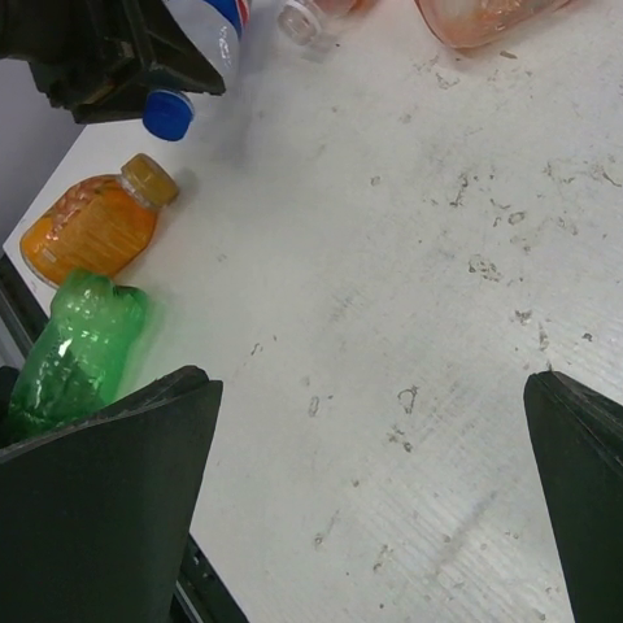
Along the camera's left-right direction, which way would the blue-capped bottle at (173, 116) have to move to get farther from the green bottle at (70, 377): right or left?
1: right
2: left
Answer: 1: right
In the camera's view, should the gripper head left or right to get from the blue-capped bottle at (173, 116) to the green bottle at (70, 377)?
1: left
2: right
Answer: 1: left
